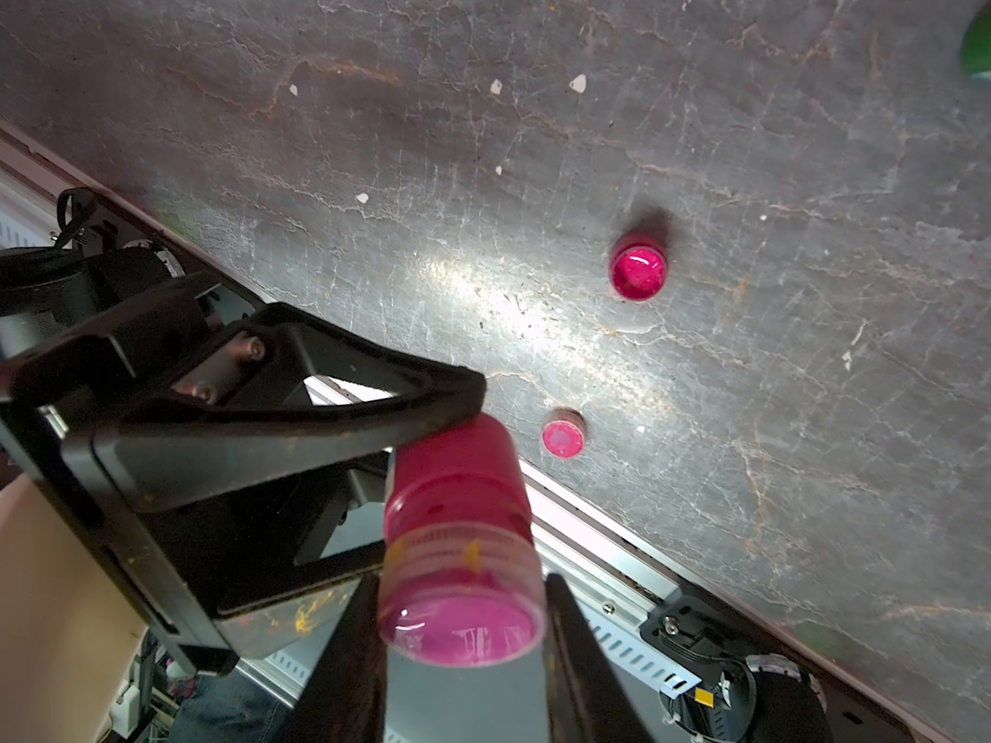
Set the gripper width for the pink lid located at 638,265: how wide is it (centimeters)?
around 3.1 cm

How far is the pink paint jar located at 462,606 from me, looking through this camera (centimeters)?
around 7.9 cm

